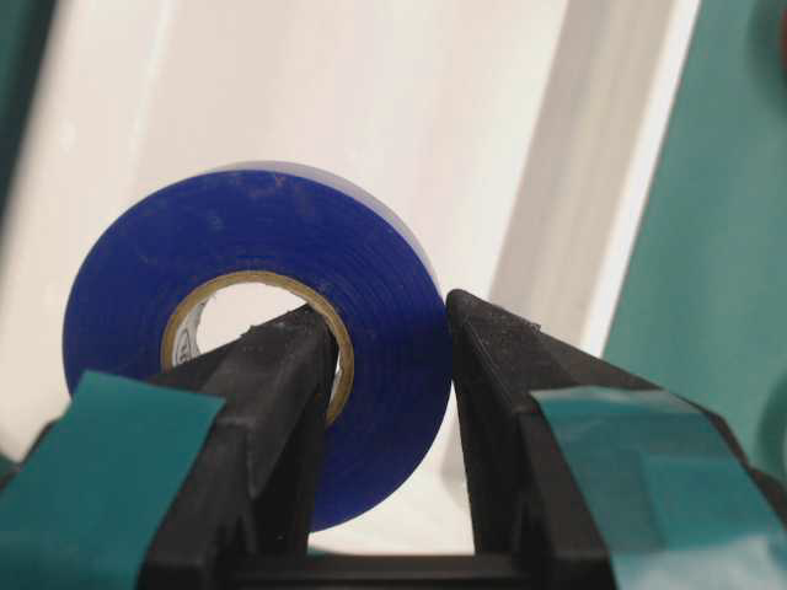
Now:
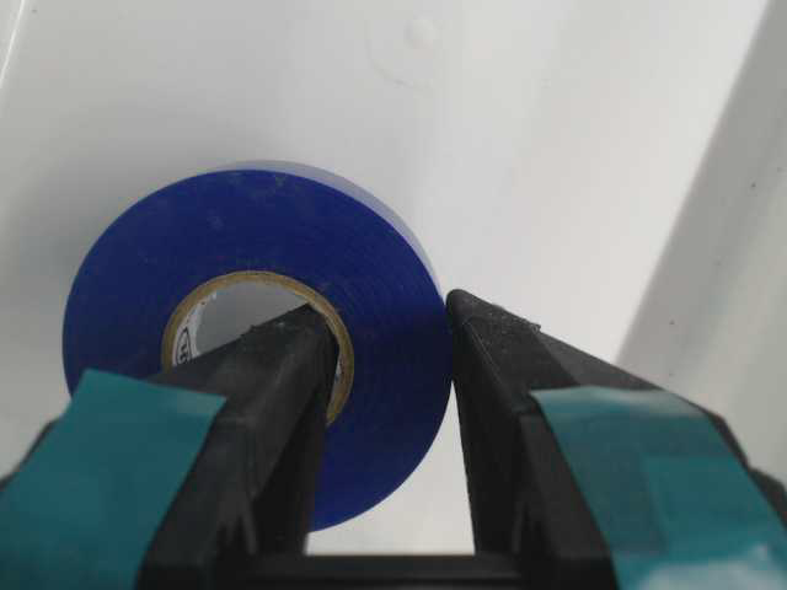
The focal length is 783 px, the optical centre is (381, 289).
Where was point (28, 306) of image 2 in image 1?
hidden
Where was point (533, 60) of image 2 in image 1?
[410, 168]
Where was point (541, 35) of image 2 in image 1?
[413, 154]
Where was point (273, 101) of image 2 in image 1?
hidden
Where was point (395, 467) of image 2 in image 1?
moved
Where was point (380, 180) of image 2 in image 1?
hidden
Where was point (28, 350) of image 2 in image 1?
hidden
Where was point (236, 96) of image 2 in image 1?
hidden
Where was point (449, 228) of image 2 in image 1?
hidden
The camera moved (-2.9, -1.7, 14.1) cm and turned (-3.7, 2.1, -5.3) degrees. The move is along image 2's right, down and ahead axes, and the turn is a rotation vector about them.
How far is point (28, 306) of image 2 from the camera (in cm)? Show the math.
Same point in image 1: hidden, so can't triangulate
Estimated depth ≈ 19.1 cm
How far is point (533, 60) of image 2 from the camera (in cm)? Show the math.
Same point in image 1: (410, 168)
Lens distortion: small
Without the rotation = (410, 168) rotated by (3.7, -2.1, 5.3) degrees = (395, 118)
Shift in x = 395 - 533 = -138 px
Pixels from centre = 395 - 381 = 14 px
Depth = (focal length * move right - pixels from centre * move ahead) / shift = (783 * (-2.9) - 14 * 14.1) / (-138) = (-2270.7 - 197.4) / (-138) = -2468.1 / (-138) = 17.9 cm
